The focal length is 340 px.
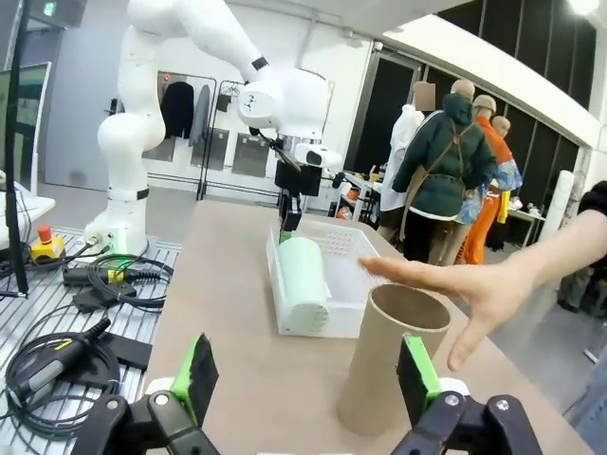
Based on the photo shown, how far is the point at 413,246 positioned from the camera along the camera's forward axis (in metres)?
2.127

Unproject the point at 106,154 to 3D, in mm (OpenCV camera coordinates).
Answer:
(-483, -214, 727)

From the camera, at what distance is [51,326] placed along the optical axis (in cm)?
54.2

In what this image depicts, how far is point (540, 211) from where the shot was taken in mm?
5046

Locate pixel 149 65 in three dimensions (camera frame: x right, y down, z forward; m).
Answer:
(-0.381, -0.430, 0.707)

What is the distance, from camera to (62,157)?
10.644 ft

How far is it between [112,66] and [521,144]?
5.770m

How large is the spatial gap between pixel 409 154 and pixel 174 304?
5.992 ft

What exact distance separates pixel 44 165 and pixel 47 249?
366.5cm

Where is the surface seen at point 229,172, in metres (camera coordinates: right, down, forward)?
(-0.926, -0.838, 4.082)

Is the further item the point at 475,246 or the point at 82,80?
the point at 82,80

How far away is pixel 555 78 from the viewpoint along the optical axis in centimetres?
405.2

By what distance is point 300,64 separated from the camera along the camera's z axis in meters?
3.862

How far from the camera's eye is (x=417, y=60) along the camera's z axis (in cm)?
406.2

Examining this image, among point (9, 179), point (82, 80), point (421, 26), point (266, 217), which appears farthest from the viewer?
point (421, 26)

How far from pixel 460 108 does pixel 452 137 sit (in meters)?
0.185

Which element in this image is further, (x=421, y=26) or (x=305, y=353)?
(x=421, y=26)

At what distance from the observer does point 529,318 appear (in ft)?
8.895

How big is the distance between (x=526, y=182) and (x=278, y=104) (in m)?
5.720

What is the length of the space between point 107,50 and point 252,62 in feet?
11.498

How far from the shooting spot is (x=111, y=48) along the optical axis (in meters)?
2.942

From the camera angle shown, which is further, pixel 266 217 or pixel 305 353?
pixel 266 217

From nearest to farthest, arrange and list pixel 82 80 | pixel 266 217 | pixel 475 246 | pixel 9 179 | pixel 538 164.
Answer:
pixel 9 179, pixel 266 217, pixel 475 246, pixel 82 80, pixel 538 164
